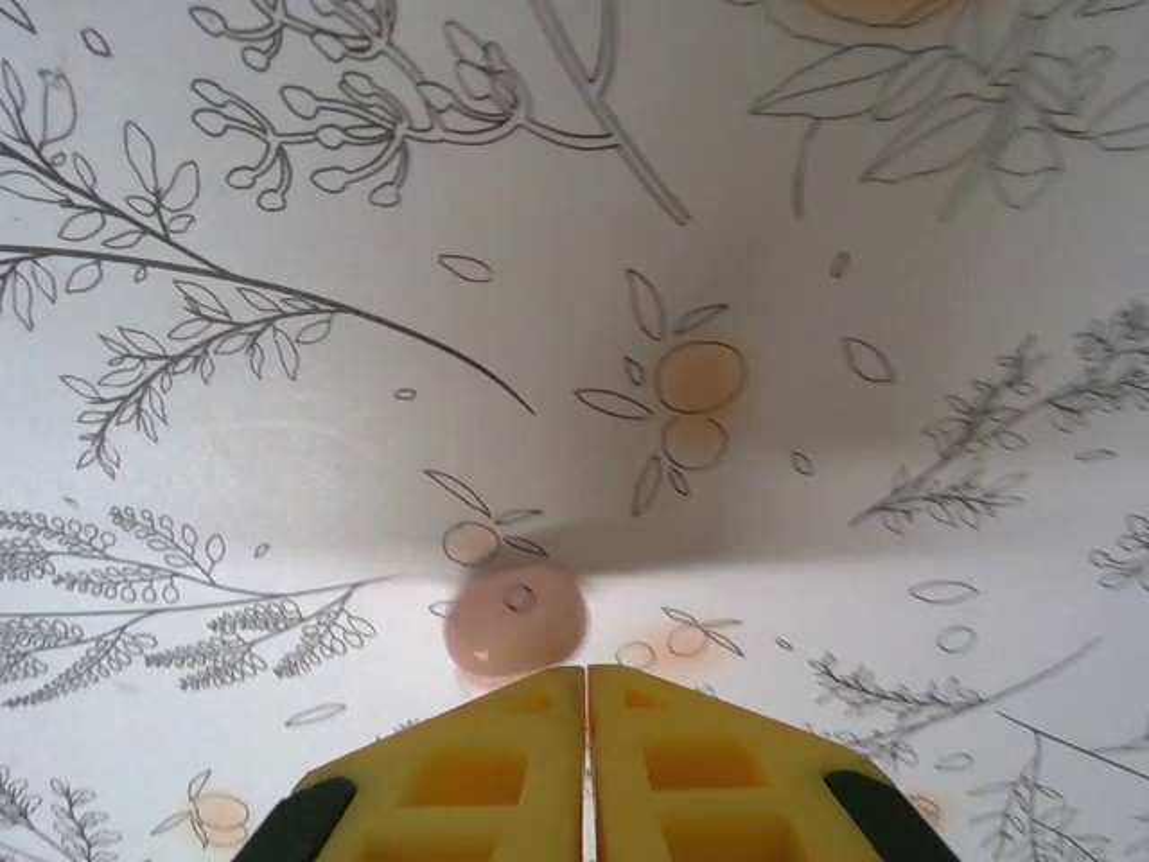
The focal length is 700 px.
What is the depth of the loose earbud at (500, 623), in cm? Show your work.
Real size: about 2.4 cm
Opposite edges: (446, 639), (584, 599)
Size in pixels = sqrt((584 - 446)^2 + (639 - 599)^2) = 144 px
Distance from the camera = focal length * real size / size in pixels = 700 * 2.4 / 144 = 11.7 cm
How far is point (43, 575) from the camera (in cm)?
10.5
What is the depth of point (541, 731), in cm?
7.2
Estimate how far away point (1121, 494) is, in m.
0.11
